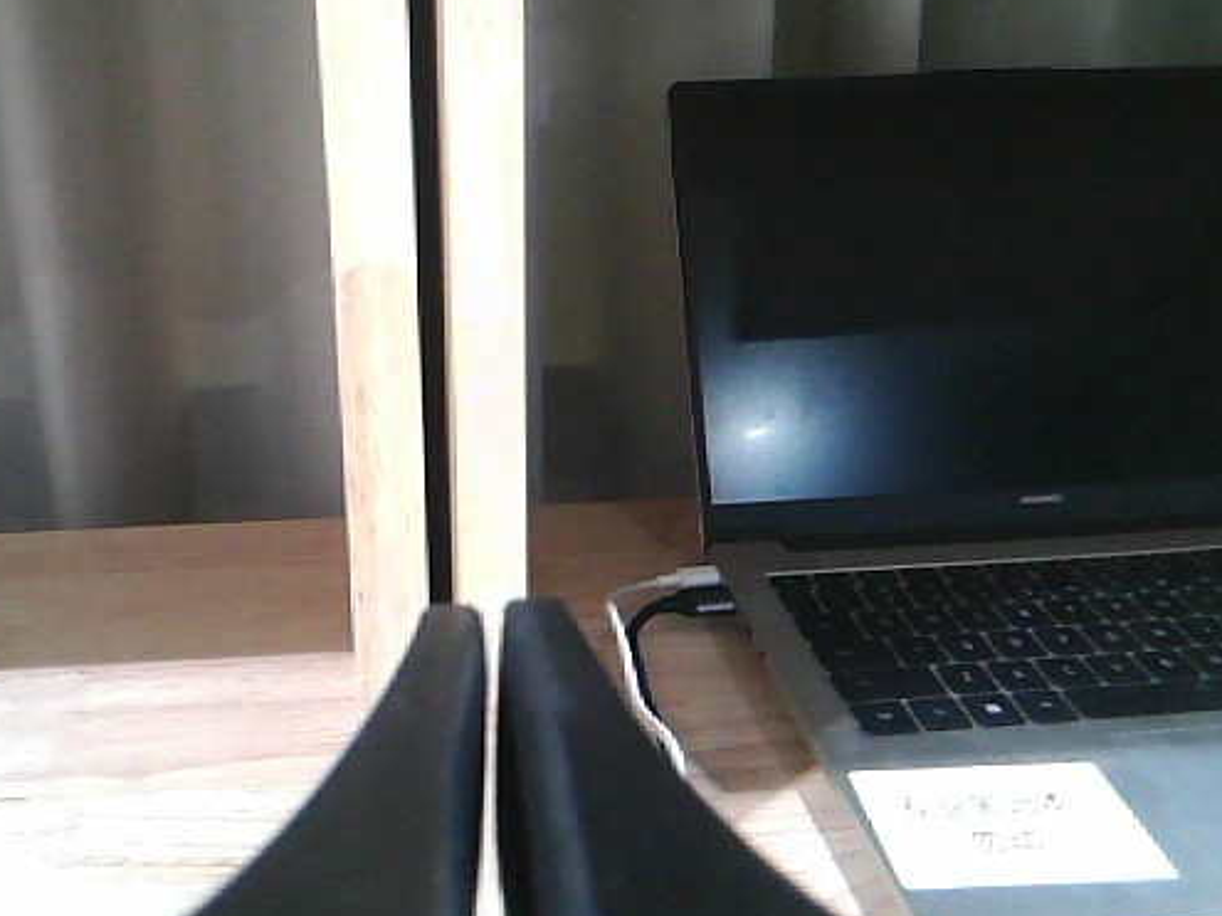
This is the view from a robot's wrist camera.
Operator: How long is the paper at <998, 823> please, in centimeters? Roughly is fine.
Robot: 8 cm, roughly.
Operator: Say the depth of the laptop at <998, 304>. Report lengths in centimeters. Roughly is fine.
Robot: Maybe 55 cm.
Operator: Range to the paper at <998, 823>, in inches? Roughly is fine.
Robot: Somewhere near 15 in.
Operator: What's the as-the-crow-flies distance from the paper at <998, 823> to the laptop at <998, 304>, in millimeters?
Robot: Best guess: 254 mm.
